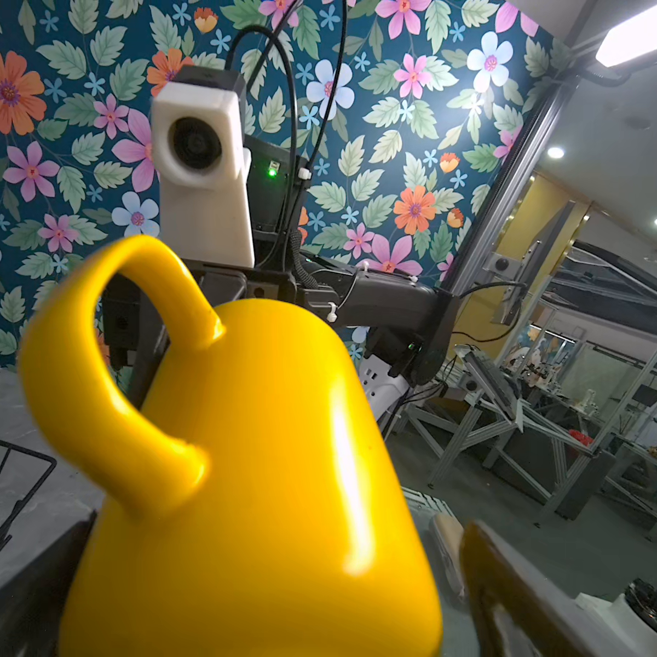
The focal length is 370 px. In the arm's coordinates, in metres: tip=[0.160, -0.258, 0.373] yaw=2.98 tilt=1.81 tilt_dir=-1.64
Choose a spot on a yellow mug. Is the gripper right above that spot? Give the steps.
Yellow mug: pixel (254, 548)
Going straight down, the gripper lands: below the image
Offset right in the image: about -0.012 m
Offset up in the image: about -0.026 m (measured in the arm's xy plane; from this camera angle, the point appears above the landing spot)
Image right, in the arm's axes = (cos(yaw), sin(yaw)) = (cos(2.98), sin(2.98)) = (-0.987, 0.161)
Image up, in the arm's axes = (-sin(yaw), cos(yaw)) = (-0.161, -0.987)
Move = offset right * image right + offset up * image up = -0.012 * (-0.987, 0.161) + (-0.026) * (-0.161, -0.987) = (0.016, 0.024) m
New position = tip + move = (0.160, -0.258) + (0.016, 0.024) = (0.176, -0.234) m
Distance to move = sqrt(0.016^2 + 0.024^2) = 0.029 m
Lined up (within 0.02 m)? 0.029 >= 0.02, so no
